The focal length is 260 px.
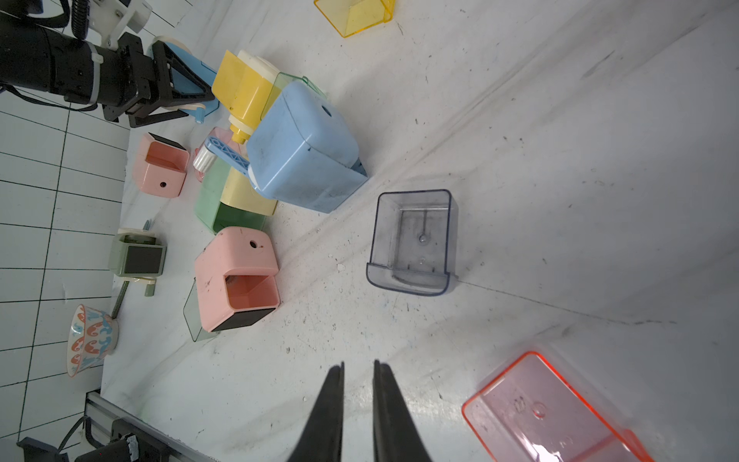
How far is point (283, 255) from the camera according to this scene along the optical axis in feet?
0.887

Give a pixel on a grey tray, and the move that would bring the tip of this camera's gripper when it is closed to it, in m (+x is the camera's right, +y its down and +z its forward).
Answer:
(414, 240), offset (0.041, -0.044, 0.097)

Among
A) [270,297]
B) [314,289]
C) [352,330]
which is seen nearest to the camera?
[352,330]

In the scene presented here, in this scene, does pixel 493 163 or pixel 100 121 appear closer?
pixel 493 163

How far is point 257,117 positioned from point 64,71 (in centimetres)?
18.9

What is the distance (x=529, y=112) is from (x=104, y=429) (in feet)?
2.482

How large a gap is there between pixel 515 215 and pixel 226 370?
0.328m

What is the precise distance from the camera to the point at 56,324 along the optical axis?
1.743 feet

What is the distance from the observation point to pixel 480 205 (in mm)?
171

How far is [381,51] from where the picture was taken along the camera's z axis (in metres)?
0.232

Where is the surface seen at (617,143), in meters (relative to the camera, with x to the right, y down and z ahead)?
(0.138, -0.044, 0.137)

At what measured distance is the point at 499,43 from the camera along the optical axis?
6.95 inches

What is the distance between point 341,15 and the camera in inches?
9.92

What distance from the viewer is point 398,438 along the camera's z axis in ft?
0.201

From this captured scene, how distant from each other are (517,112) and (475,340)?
0.452ft

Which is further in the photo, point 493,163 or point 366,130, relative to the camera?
point 366,130

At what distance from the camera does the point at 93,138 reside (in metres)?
0.627

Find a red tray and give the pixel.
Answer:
(547,412)

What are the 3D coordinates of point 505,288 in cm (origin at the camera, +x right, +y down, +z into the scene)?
(9.0, 3.3, 15.7)

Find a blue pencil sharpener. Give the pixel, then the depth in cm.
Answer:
[183, 82], 33.4 cm
